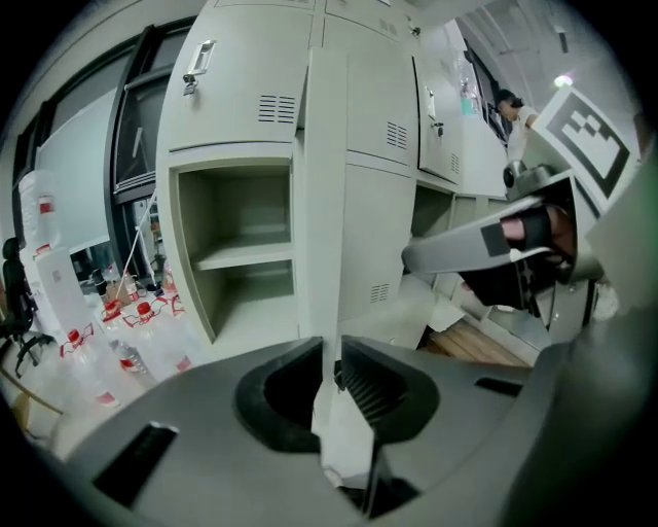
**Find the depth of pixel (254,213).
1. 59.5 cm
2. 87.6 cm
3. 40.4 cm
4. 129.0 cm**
1.

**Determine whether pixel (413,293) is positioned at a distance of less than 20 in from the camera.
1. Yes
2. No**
2.

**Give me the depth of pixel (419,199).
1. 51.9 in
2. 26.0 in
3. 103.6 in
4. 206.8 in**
2.

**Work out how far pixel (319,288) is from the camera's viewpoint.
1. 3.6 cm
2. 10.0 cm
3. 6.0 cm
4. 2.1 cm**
2.

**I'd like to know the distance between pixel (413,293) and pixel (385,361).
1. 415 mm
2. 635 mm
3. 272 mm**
2.

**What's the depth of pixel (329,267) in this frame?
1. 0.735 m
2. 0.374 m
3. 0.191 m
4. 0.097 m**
4.

